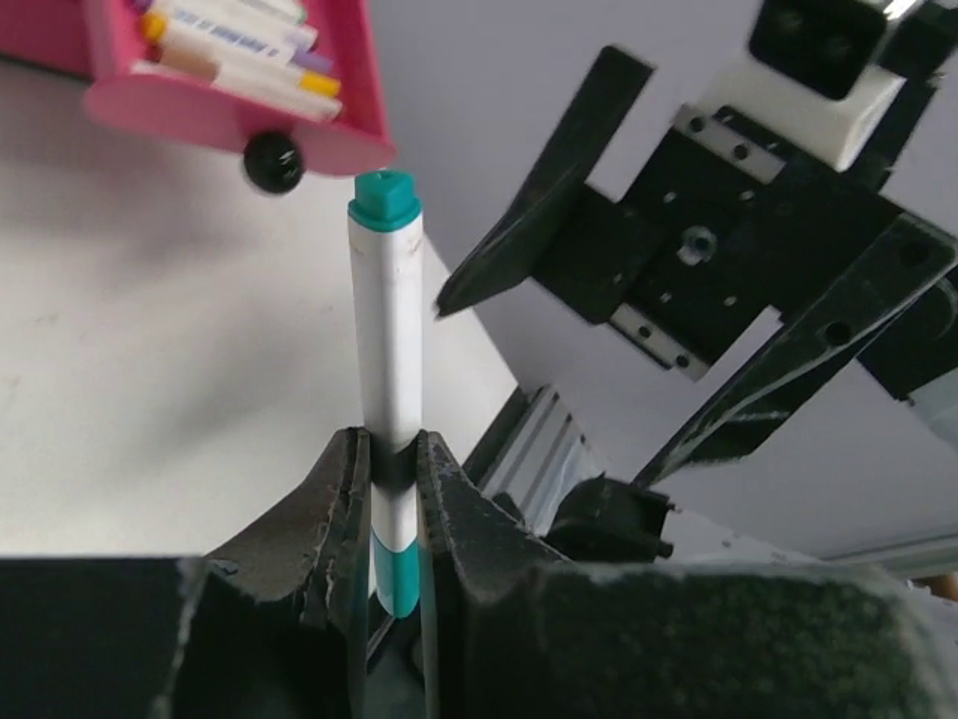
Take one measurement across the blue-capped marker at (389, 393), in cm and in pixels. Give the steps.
Physical span ≈ 1.2 cm
Opposite edges: (361, 393), (421, 393)
Span in the image = 421 − 361 = 60 px
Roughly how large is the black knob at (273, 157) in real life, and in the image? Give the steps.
Physical span ≈ 2.9 cm
Opposite edges: (273, 132), (273, 193)
Span in the image = 193 − 132 = 61 px
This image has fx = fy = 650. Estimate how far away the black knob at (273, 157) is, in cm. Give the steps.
Distance = focal length × physical span / span in the image = 650 × 2.9 / 61 = 30.9 cm
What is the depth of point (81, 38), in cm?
37.2
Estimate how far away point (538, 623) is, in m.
0.034
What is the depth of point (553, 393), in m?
0.738
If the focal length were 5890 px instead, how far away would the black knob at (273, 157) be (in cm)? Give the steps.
Distance = focal length × physical span / span in the image = 5890 × 2.9 / 61 = 280.0 cm
